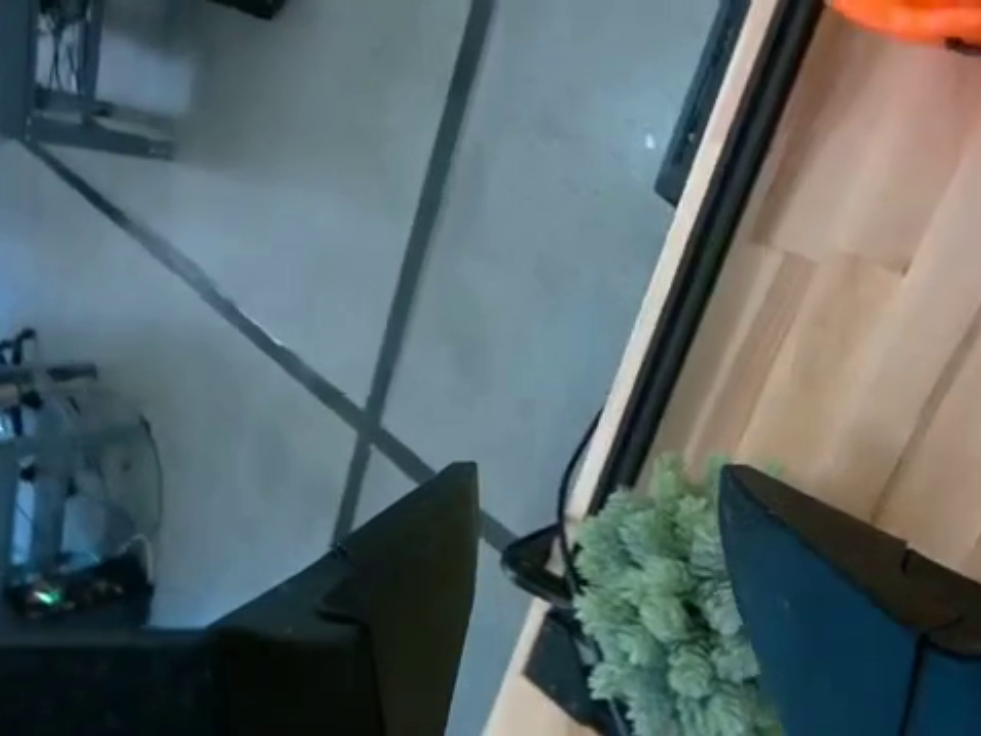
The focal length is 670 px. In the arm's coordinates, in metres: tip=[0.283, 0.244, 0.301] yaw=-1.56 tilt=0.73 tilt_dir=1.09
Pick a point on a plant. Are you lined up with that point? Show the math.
Plant: pixel (655, 603)
Spot straight below the gripper: (921, 397)
Error right in the image ≈ -0.083 m
Error up in the image ≈ -0.088 m
Image right, in the arm's axes = (cos(yaw), sin(yaw)) = (cos(-1.56), sin(-1.56)) = (0.011, -1.000)
Image up, in the arm's axes = (-sin(yaw), cos(yaw)) = (1.000, 0.011)
Move = error right * image right + error up * image up = -0.083 * (0.011, -1.000) + (-0.088) * (1.000, 0.011) = (-0.089, 0.082) m
Goal = tip + move = (0.283, 0.244) + (-0.089, 0.082) = (0.194, 0.326) m
Length of the move = sqrt((-0.089)^2 + 0.082^2) = 0.121 m
Lined up (within 0.02 m)? 0.121 >= 0.02, so no
